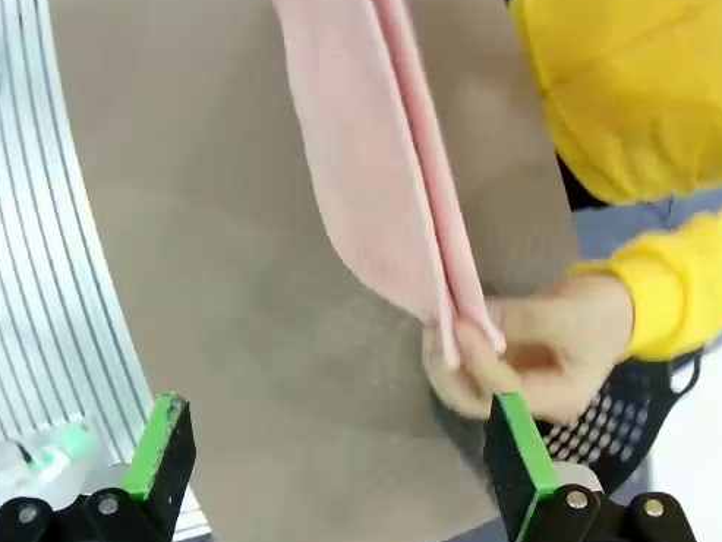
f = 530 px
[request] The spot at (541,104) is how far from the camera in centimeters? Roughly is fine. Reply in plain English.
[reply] 69 cm.
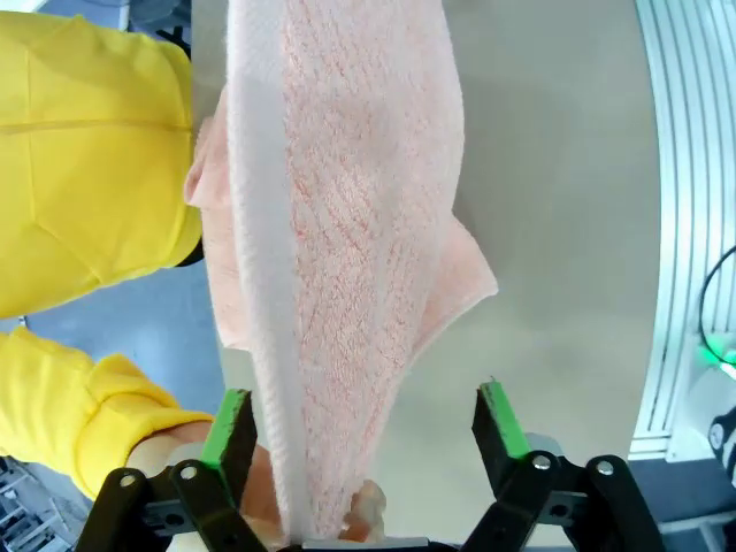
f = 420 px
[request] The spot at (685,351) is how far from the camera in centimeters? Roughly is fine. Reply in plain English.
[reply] 53 cm.
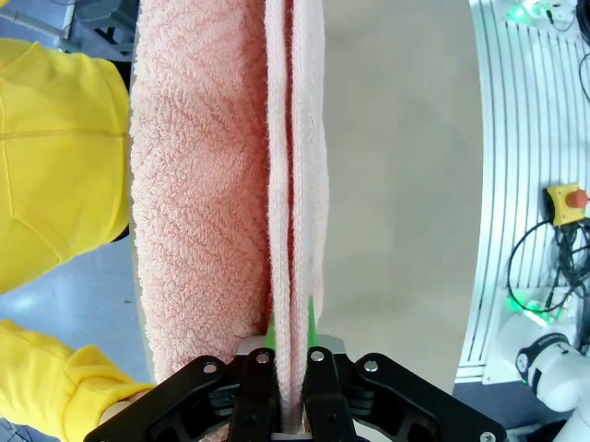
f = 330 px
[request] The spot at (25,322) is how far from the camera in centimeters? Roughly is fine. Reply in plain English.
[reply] 176 cm.
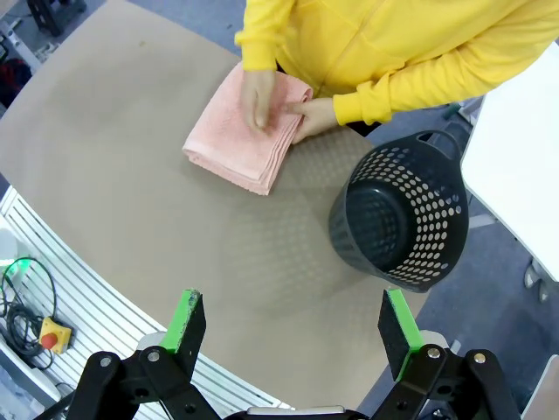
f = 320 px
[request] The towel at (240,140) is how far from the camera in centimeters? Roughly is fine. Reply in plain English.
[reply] 61 cm.
